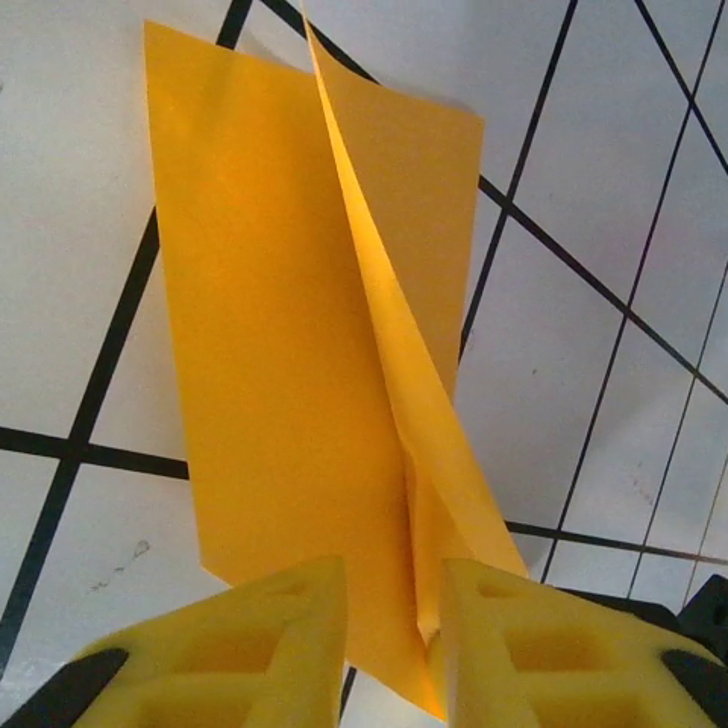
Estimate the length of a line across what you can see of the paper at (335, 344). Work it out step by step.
Physical size: about 15.4 cm
Endpoints: (309, 74), (368, 672)
Size in the image = sqrt((368 - 309)^2 + (672 - 74)^2) = 601 px
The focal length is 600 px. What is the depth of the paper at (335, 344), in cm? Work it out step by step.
Depth = focal length * physical size / size in the image = 600 * 15.4 / 601 = 15.4 cm
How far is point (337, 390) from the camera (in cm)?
15.4
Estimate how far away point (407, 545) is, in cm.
17.4
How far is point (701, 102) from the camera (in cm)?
27.3
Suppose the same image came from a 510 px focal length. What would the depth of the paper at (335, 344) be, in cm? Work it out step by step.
Depth = focal length * physical size / size in the image = 510 * 15.4 / 601 = 13.1 cm
